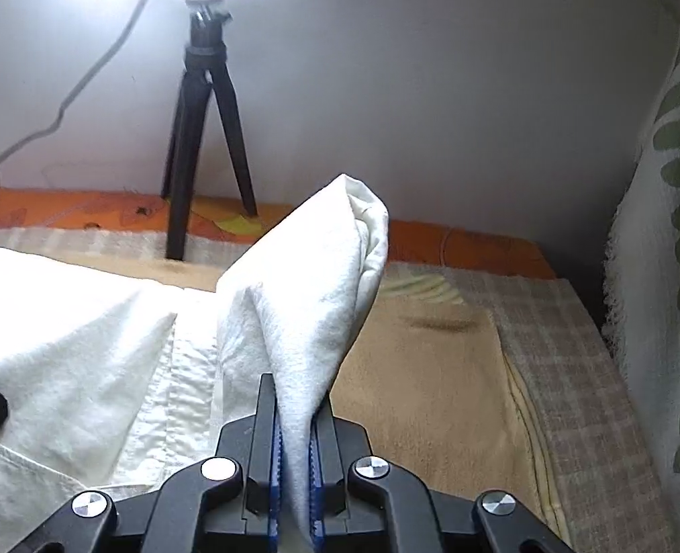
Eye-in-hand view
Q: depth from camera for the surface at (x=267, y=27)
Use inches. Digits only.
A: 11.9
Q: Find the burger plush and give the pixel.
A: not in view
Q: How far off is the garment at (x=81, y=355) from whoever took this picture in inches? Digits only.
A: 5.9
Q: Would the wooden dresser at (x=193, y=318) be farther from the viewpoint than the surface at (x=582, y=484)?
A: not found
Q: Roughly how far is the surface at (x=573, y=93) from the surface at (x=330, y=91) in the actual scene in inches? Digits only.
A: 10.6
